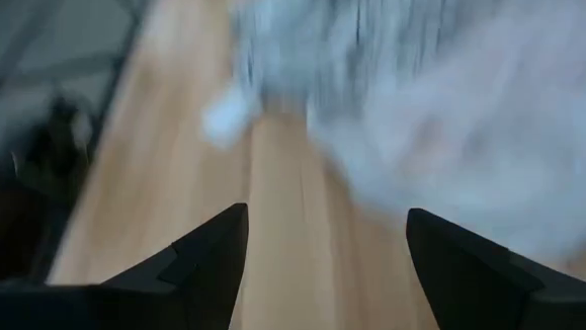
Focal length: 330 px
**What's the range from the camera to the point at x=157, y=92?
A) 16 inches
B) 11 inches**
B) 11 inches

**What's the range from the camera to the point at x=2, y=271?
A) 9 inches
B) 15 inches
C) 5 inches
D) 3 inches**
A) 9 inches

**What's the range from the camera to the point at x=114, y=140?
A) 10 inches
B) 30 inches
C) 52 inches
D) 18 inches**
A) 10 inches

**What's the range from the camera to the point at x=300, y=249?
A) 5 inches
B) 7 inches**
B) 7 inches

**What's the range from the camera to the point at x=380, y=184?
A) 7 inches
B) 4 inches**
A) 7 inches

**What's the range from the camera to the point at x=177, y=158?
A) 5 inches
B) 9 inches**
B) 9 inches

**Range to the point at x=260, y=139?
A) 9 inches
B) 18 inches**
A) 9 inches

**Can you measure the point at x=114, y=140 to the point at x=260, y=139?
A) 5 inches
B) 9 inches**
A) 5 inches

